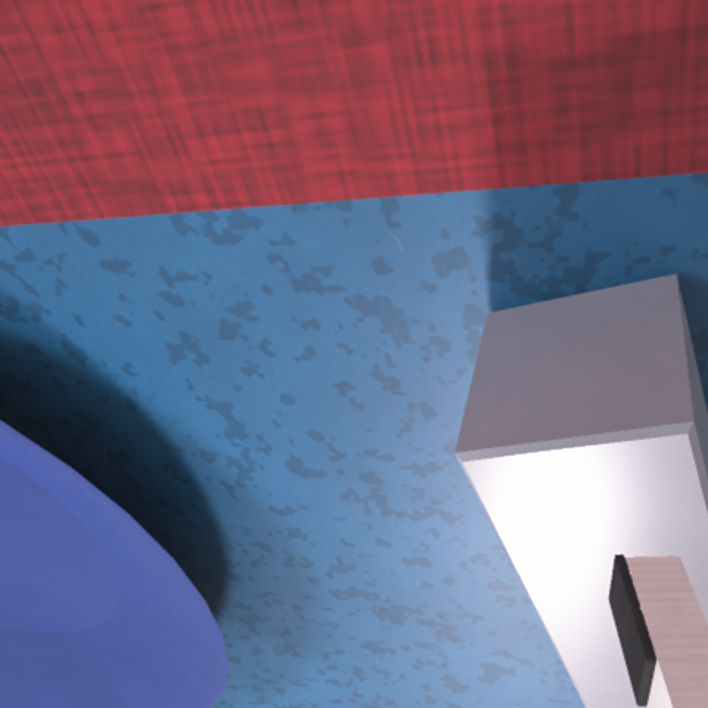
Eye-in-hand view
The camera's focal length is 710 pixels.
Operator: Question for the scene: gripper goes 300 millimetres ahead in its facing direction — is the spot at [188, 460] still beyond it?
Robot: No
Operator: sideways + vertical offset from gripper axis to the block
Robot: Right by 55 millimetres, up by 5 millimetres
Operator: Please find the distance between the spot at [637, 550] and the gripper's fingertips.
Robot: 71 millimetres
Operator: From the jaws, how far left or right is the spot at [188, 460]?
Robot: Left by 59 millimetres
Operator: What's the distance to the block from the camera position?
Robot: 131 millimetres
